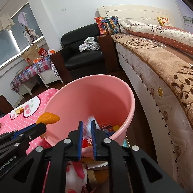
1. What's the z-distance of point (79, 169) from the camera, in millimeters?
223 mm
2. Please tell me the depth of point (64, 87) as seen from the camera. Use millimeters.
269 mm
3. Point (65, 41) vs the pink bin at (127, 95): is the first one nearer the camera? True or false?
false
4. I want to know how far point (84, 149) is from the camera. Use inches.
4.4 in
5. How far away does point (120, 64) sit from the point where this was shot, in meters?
1.157 m
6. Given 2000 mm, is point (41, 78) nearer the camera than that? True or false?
true
